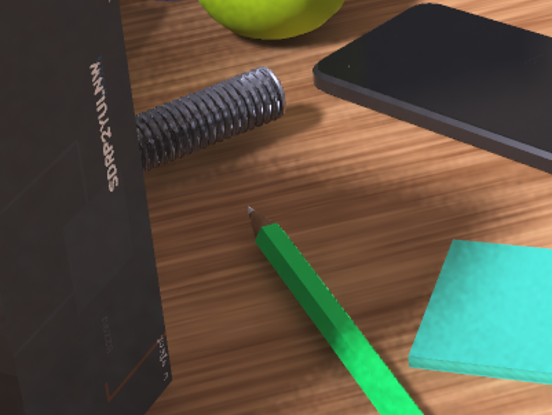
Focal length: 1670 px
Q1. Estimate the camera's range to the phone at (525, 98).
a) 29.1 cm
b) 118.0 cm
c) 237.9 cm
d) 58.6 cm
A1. d

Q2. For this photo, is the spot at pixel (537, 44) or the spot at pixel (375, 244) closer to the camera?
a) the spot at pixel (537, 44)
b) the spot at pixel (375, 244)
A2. b

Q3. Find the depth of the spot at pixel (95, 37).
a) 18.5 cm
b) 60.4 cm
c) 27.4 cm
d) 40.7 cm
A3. d

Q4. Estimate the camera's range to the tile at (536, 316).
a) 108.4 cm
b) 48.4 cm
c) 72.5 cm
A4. b

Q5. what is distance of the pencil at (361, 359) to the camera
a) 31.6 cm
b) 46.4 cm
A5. b

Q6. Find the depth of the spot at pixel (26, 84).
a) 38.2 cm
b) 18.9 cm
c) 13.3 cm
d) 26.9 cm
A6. a

